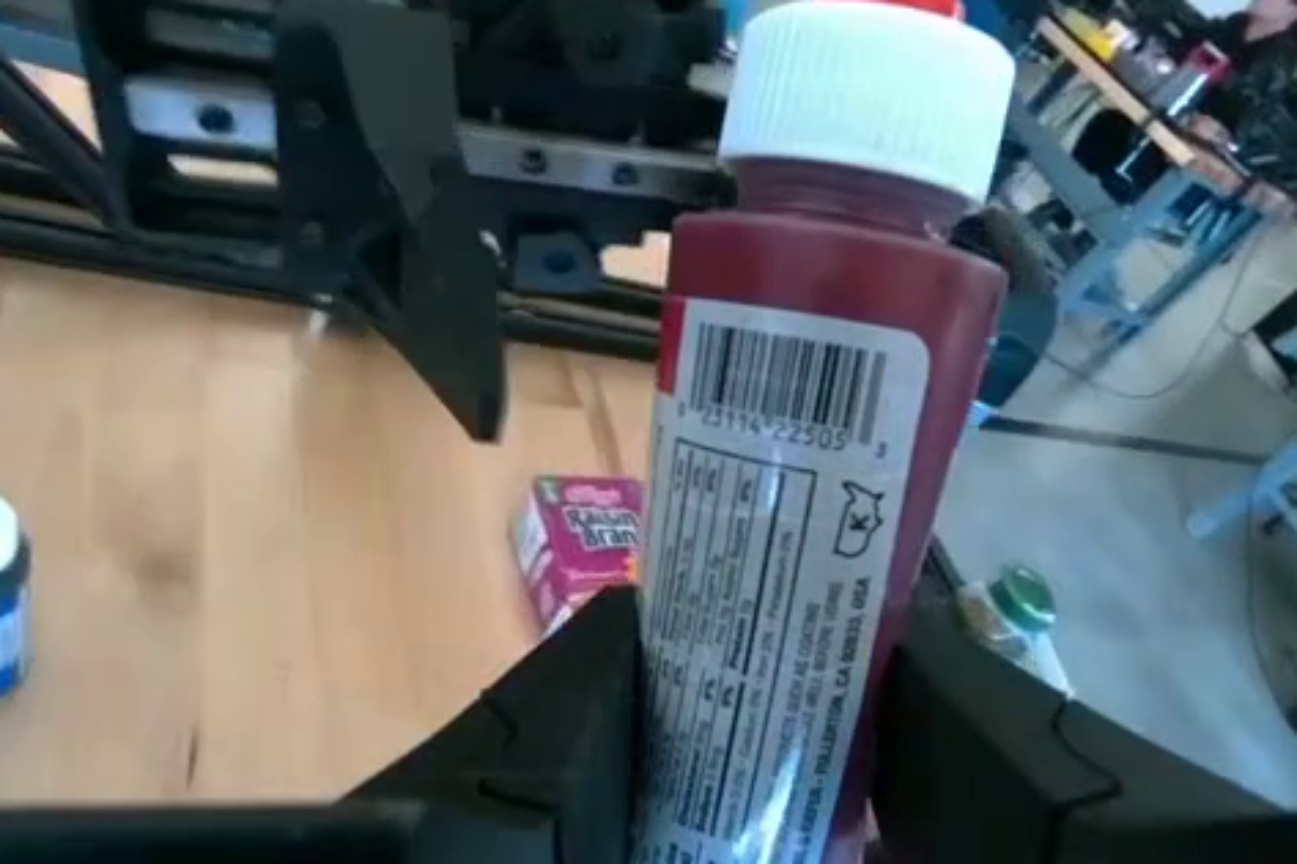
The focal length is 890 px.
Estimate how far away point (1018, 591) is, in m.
0.53
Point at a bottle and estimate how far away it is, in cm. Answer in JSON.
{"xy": [826, 316], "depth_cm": 7.8}
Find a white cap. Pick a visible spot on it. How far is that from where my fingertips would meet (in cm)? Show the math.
Where the fingertips would meet: at (754, 626), depth ≈ 10.9 cm
White cap: at (870, 80), depth ≈ 7.7 cm
Ahead = object depth - fingertip depth = 7.7 - 10.9 = -3.2 cm
Right of the fingertips ≈ 0.7 cm
Down from the fingertips ≈ -5.2 cm
Distance = √(ahead² + right² + down²) = √((-3.2)² + 0.7² + (-5.2)²) = 6.1 cm
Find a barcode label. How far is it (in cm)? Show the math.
Pixel: (791, 379)
Opposite edges: (694, 367), (877, 398)
Size in the image = √((877 - 694)² + (398 - 367)²) = 186 px
Physical size ≈ 1.7 cm
Depth = focal length × physical size / size in the image = 890 × 1.7 / 186 = 8.1 cm
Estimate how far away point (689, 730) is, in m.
0.09
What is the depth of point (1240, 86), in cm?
309.9
